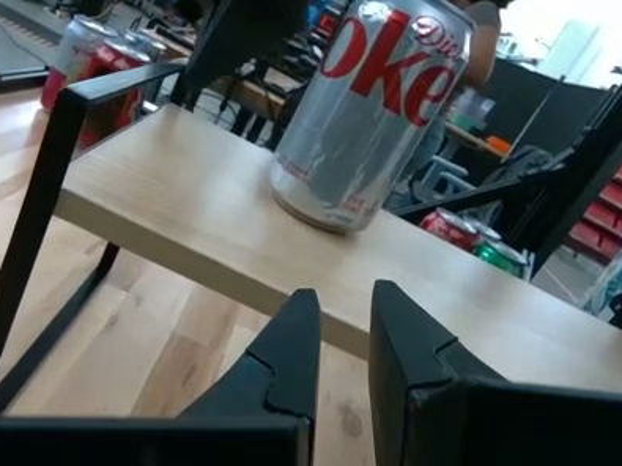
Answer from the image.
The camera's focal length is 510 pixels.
Give the range difference of the point at 219,326 relative to the point at 196,230. Answer in meters. A rough figure will do.
0.22 m.
Give the range difference of the point at 46,43 relative to the point at 377,21. Answer in meters. A rough figure will do.
3.75 m.
How much farther into the scene does the point at 317,115 lie than the point at 211,236 (meters)? A rough figure will do.
0.06 m.
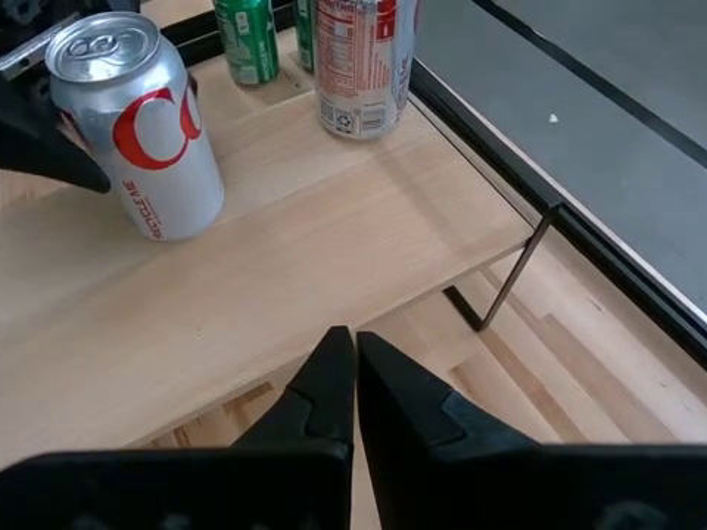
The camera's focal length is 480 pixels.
Give the range difference of the point at 234,55 relative to the point at 286,174. Answer in meters. A rough figure will do.
0.22 m.
Give the range difference of the point at 669,47 relative to the point at 681,243. Answer in meters. A rough figure will do.
0.50 m.
How much farther into the scene does the point at 427,200 lie than the point at 75,330 (meters)? A rough figure will do.
0.05 m.
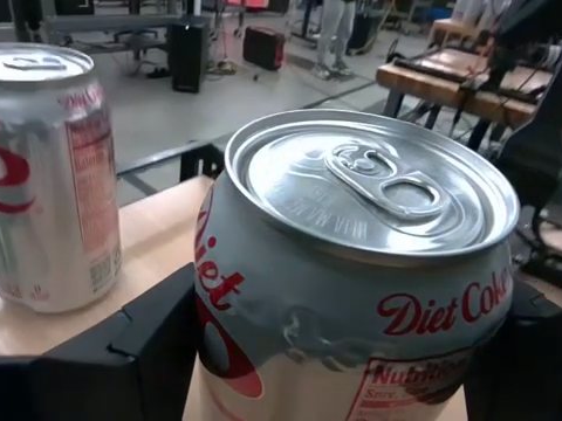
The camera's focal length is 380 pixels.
Give the range difference of the point at 25,262 relative to the point at 261,204. Answer in meters. A rough figure will do.
0.10 m.
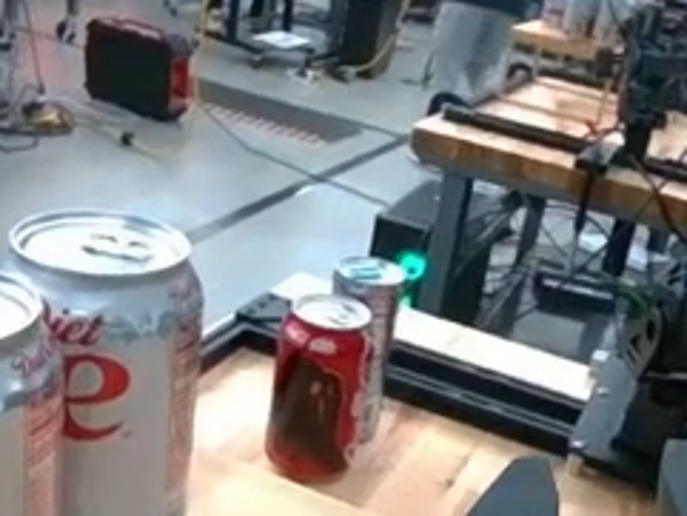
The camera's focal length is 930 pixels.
Give the range difference of the point at 625,206 relative to the point at 292,446. Answer in meters. A rough figure will do.
1.14 m.
